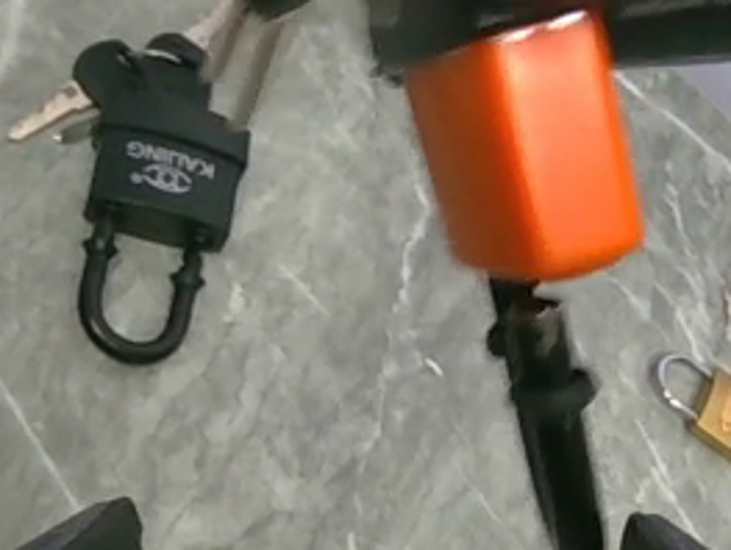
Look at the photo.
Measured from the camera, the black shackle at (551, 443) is 12.6 cm away.
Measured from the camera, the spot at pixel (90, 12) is 46.3 cm away.
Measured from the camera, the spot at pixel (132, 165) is 40.6 cm away.
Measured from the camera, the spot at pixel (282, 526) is 38.5 cm away.
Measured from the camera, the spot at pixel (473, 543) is 41.1 cm away.
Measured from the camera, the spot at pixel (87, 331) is 38.5 cm away.
